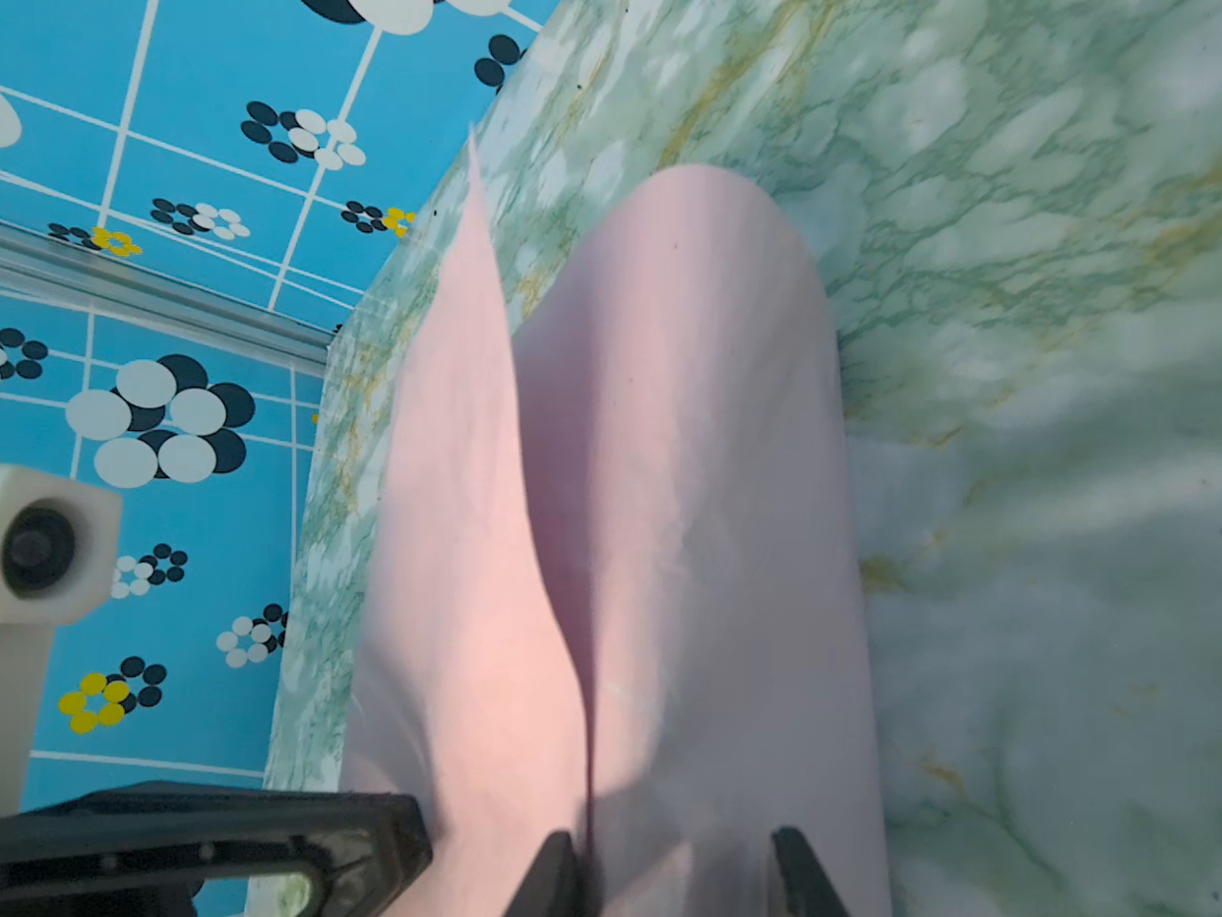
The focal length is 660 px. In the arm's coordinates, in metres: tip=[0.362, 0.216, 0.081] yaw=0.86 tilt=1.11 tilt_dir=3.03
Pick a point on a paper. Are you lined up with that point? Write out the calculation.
Paper: at (679, 654)
Spot straight below the gripper: (665, 864)
Error right in the image ≈ 0.004 m
Error up in the image ≈ 0.027 m
Image right, in the arm's axes = (cos(yaw), sin(yaw)) = (cos(0.86), sin(0.86)) = (0.652, 0.758)
Image up, in the arm's axes = (-sin(yaw), cos(yaw)) = (-0.758, 0.652)
Move = error right · image right + error up · image up = 0.004 · (0.652, 0.758) + 0.027 · (-0.758, 0.652) = (-0.018, 0.021) m
New position = tip + move = (0.362, 0.216) + (-0.018, 0.021) = (0.344, 0.237) m
Distance to move = √((-0.018)² + 0.021²) = 0.028 m
Lined up (within 0.02 m)? 0.028 ≥ 0.02, so no
